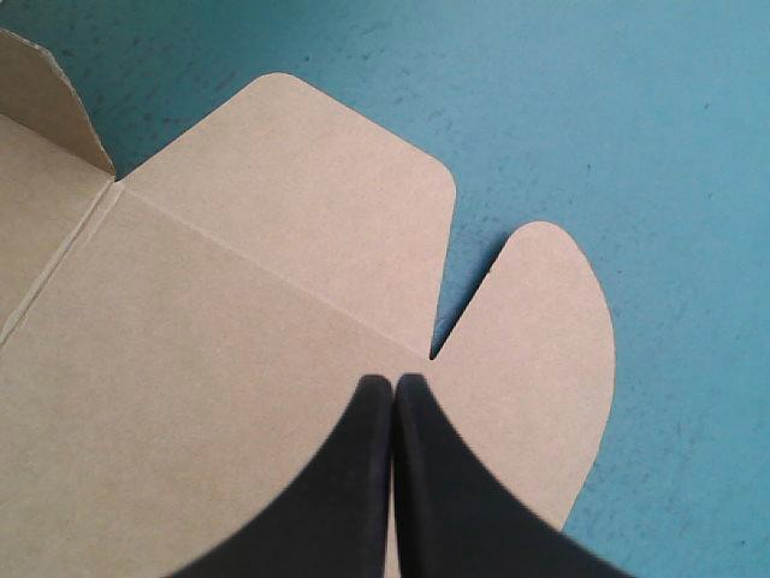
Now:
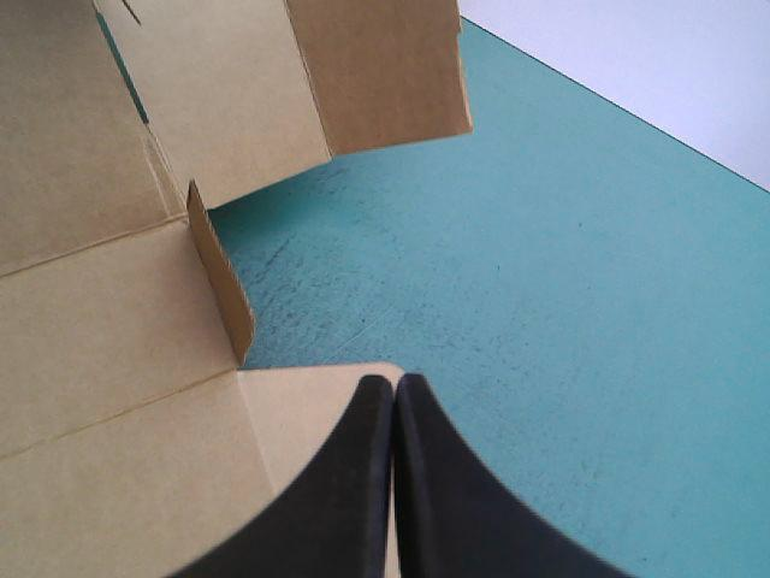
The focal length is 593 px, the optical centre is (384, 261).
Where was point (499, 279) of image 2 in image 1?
[589, 184]
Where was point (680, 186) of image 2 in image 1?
out of view
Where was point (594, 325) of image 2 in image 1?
[712, 248]
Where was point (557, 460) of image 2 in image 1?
[645, 421]
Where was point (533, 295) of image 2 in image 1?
[633, 206]
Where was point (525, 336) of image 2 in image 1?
[617, 261]
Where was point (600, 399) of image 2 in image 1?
[709, 345]
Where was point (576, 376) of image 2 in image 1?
[681, 315]
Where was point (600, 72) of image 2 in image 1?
out of view
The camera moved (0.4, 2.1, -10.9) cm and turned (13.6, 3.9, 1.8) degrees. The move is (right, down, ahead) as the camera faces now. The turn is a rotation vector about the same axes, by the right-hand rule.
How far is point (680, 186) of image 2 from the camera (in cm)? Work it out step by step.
Same point in image 1: out of view, so can't triangulate
Depth by eye: about 53.4 cm
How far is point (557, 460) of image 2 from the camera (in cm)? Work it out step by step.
Same point in image 1: (645, 421)
Lens distortion: small
Without the rotation = (645, 421) rotated by (-13.6, -3.9, -1.8) degrees = (628, 570)
Shift in y = 570 - 460 = 110 px
Pixels from centre = 570 - 261 = 309 px
Depth = (focal length * move down - pixels from centre * move ahead) / shift = (593 * 2.1 - 309 * (-10.9)) / 110 = (1245.3 - (-3368.1)) / 110 = 4613.4 / 110 = 41.9 cm
